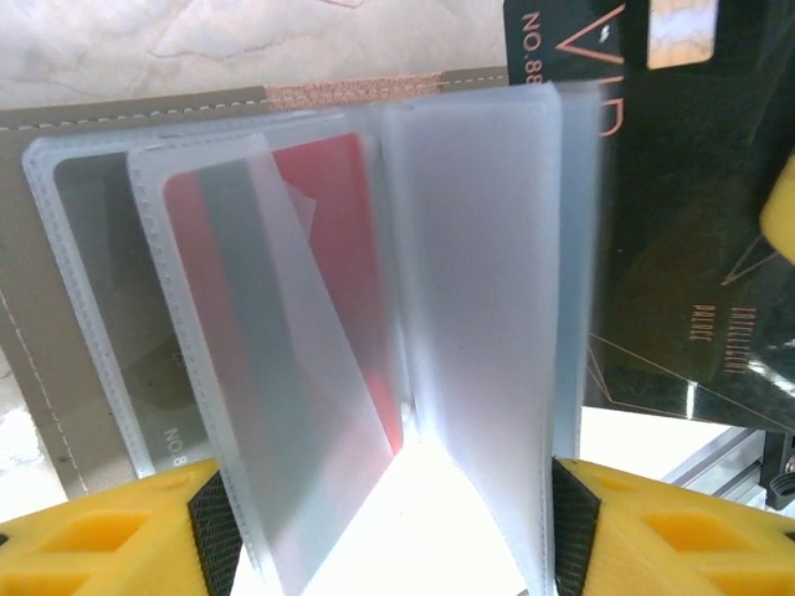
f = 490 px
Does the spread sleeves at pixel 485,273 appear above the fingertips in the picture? Yes
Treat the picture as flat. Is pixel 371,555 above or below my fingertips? Below
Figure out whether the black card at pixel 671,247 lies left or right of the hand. Right
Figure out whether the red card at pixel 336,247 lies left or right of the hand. Left
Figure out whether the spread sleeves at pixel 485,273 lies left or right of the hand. Right
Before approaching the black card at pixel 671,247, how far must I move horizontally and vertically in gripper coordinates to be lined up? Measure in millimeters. Right: 51 millimeters, then up: 42 millimeters
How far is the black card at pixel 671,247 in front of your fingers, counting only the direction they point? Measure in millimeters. Approx. 16 millimeters
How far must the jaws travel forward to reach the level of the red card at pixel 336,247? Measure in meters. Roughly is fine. Approx. 0.03 meters
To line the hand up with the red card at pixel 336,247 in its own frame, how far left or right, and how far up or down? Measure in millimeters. Left: 12 millimeters, then up: 36 millimeters
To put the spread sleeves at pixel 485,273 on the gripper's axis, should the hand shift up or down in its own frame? Up
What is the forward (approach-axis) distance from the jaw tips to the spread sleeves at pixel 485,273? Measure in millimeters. Approx. 17 millimeters
